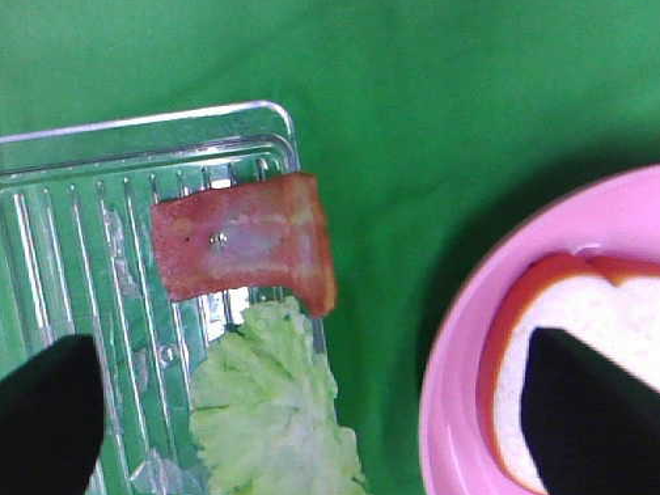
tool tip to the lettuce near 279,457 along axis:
11 cm.
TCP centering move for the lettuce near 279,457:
Left: 1 cm, down: 12 cm.
